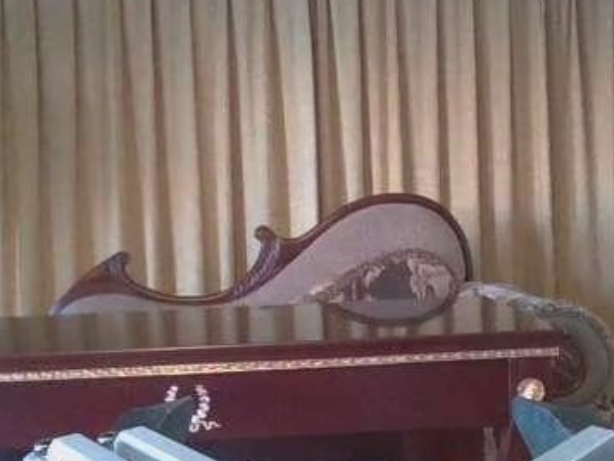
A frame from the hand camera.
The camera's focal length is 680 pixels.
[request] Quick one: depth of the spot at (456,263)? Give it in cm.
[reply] 264.9
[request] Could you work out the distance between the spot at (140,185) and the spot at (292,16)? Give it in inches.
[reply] 41.8
